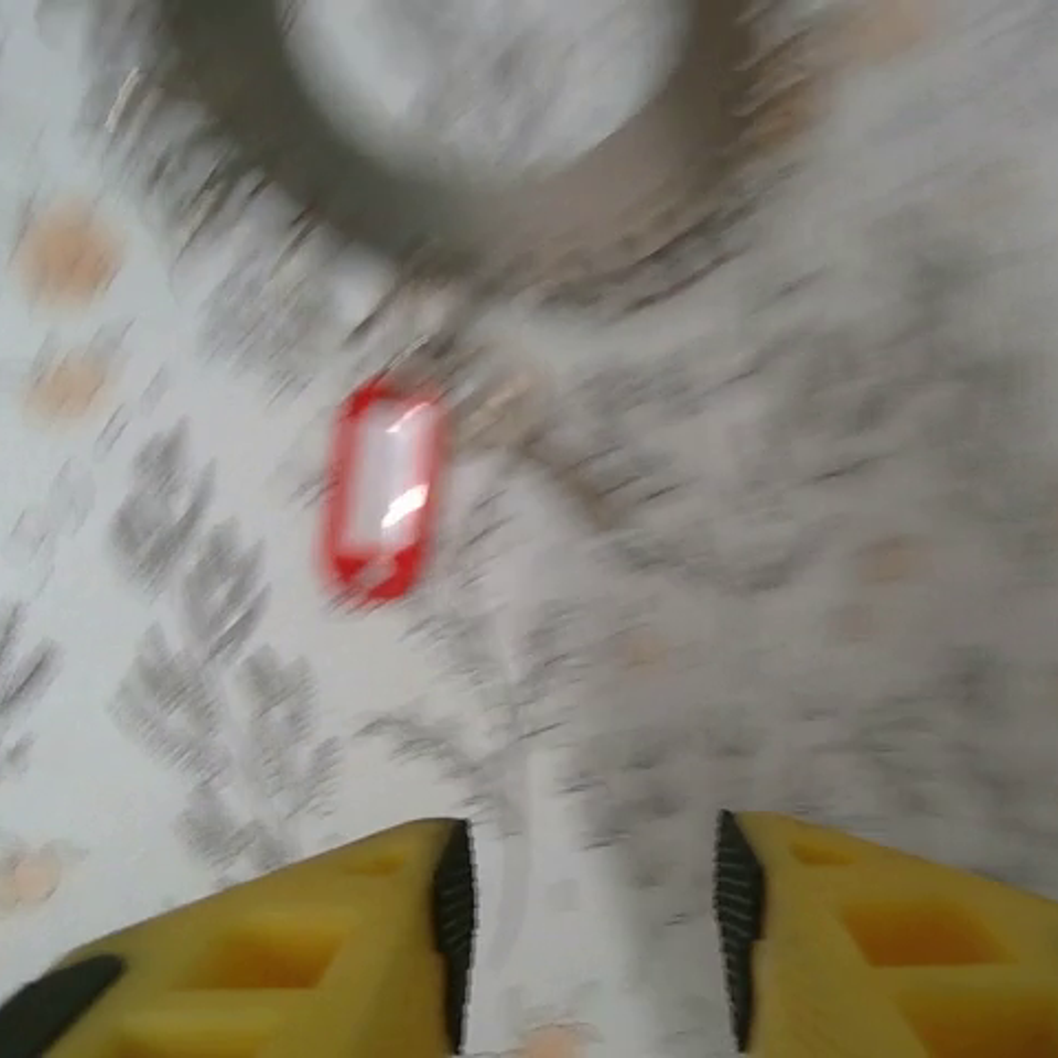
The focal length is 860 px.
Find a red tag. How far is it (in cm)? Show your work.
Location: (386, 492)
Edge pixels: (368, 602), (395, 383)
Size in pixels = √((395 − 368)² + (602 − 383)²) = 221 px
Actual size ≈ 4.8 cm
Depth = focal length × actual size ÷ size in pixels = 860 × 4.8 ÷ 221 = 18.7 cm
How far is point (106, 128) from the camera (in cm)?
17.5
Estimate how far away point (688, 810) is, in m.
0.202
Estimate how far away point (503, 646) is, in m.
0.193
